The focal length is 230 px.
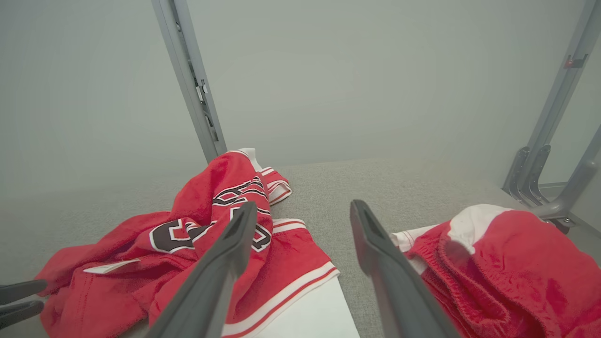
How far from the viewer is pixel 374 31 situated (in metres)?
0.573

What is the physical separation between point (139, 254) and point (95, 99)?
67.1cm

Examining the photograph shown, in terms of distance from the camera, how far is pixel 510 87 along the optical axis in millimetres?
630

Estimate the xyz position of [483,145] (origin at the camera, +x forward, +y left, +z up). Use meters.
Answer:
(0.723, -0.585, 0.079)

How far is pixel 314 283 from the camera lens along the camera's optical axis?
8.33 inches

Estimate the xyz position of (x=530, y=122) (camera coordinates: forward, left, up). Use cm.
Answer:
(68.2, -71.1, 14.7)

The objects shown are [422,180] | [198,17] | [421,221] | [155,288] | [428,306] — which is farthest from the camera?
[198,17]

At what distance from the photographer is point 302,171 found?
0.444 m

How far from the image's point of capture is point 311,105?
2.191ft

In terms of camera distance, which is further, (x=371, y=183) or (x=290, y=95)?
(x=290, y=95)

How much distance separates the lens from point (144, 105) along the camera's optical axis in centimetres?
65.5

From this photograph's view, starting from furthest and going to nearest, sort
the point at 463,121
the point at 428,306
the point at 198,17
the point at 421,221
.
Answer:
the point at 463,121
the point at 198,17
the point at 421,221
the point at 428,306

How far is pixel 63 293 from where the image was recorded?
207mm

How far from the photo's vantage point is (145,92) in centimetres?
63.6

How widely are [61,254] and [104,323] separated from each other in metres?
0.103

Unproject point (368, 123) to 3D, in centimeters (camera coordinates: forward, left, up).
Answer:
(69.2, -20.6, 14.0)

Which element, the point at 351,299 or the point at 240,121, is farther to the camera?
the point at 240,121

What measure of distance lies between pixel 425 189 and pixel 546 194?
0.793m

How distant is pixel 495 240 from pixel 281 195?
9.90 inches

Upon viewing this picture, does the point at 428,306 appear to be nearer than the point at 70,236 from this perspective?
Yes

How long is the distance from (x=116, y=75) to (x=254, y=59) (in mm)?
377

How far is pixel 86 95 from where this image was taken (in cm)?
63.4

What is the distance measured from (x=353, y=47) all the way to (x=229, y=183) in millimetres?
502
